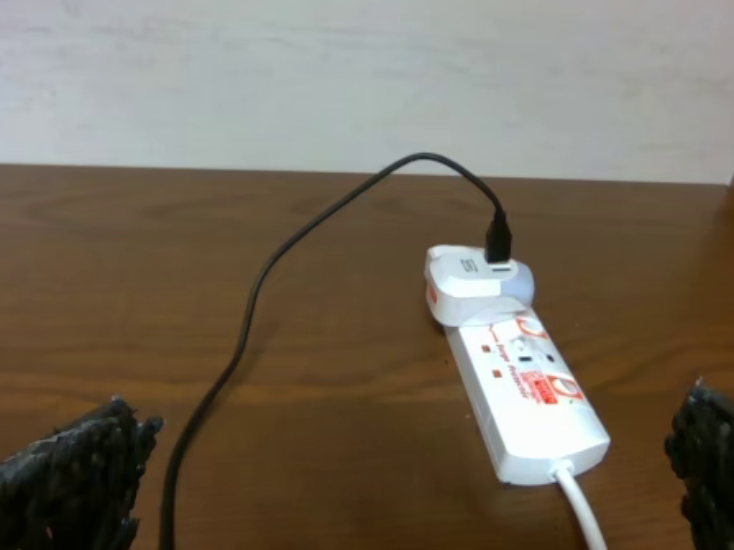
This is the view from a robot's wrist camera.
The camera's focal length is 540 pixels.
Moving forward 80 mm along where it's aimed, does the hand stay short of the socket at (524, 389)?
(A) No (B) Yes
(B) Yes
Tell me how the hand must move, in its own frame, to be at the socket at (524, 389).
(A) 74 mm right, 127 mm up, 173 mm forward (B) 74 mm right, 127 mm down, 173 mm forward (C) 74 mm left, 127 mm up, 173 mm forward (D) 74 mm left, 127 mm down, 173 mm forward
(B) 74 mm right, 127 mm down, 173 mm forward
